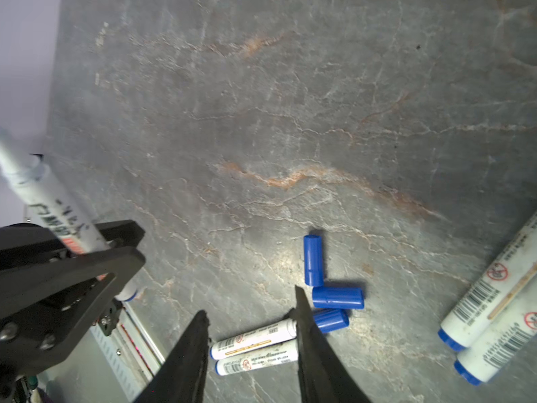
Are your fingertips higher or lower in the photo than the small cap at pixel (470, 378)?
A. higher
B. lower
A.

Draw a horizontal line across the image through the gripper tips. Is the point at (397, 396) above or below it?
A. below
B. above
A.

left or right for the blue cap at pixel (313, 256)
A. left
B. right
B.

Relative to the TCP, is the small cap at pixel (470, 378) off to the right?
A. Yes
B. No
A.

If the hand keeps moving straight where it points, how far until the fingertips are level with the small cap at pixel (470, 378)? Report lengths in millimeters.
6 millimeters.

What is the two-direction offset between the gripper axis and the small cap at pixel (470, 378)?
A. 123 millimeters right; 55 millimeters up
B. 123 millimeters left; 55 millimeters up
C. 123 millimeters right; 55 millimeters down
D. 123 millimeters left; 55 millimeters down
C.

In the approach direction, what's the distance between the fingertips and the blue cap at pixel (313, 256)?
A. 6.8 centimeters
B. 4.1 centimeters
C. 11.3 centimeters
A.

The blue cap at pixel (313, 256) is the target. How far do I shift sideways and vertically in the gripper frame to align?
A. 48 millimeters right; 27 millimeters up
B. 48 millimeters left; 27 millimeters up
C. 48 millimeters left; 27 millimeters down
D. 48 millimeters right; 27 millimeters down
D.

